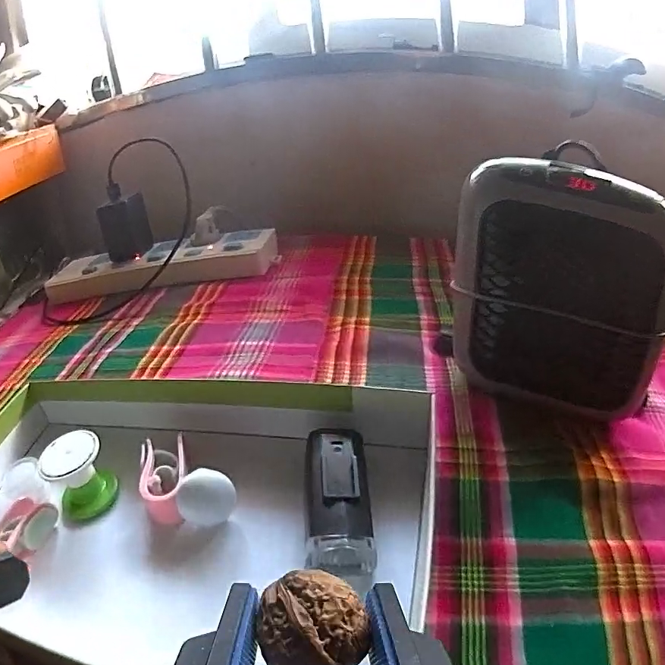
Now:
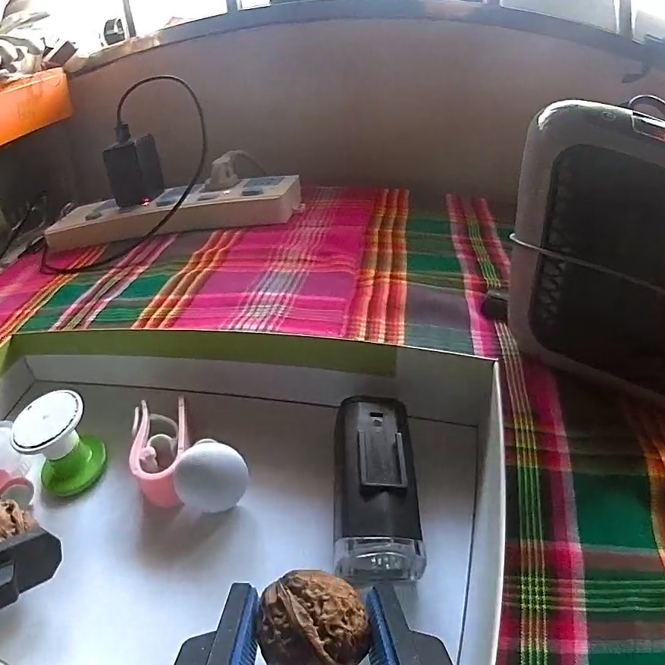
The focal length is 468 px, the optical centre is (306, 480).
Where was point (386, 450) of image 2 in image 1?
[343, 469]
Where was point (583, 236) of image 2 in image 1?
[508, 279]
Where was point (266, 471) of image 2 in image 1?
[249, 491]
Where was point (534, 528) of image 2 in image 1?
[473, 527]
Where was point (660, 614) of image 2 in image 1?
[590, 592]
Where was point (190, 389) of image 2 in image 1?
[185, 428]
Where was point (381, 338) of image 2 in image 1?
[345, 378]
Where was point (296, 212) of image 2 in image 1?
[273, 264]
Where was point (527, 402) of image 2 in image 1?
[470, 424]
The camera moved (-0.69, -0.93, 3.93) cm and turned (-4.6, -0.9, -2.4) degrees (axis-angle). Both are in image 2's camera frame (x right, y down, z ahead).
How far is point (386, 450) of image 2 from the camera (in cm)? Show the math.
In image 1: (343, 469)
Lens distortion: small
Corrected for the turn = (343, 469) rotated by (4.6, 0.9, 2.4) degrees = (352, 433)
Parallax in x = 352 − 386 = -34 px
Pixels from centre = 352 − 306 = 46 px
Depth = (focal length × move right − pixels from centre × move ahead) / parallax = (468 × (-0.69) − 46 × 3.93) / (-34) = (-322.92 − 180.78) / (-34) = -503.7 / (-34) = 14.8 cm
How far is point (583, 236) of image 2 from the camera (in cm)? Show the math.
In image 1: (508, 279)
Lens distortion: too large to triangulate
Estimated depth ≈ 14.3 cm
